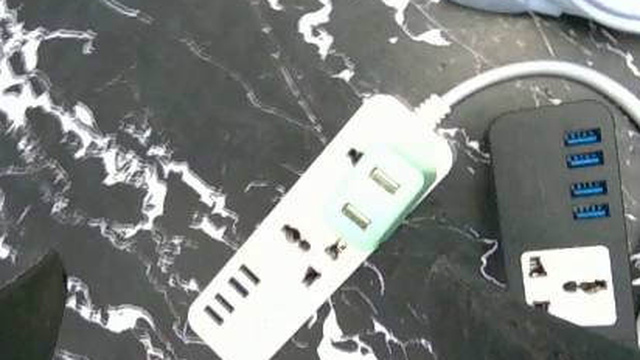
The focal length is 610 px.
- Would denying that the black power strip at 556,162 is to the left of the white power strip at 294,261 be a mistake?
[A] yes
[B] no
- [B]
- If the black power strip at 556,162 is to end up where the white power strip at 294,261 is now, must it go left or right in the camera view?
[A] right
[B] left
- [B]
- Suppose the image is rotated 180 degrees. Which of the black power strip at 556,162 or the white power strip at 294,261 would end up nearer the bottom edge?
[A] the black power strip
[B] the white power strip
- [A]
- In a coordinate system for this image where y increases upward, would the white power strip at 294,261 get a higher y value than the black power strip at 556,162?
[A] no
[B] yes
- [A]
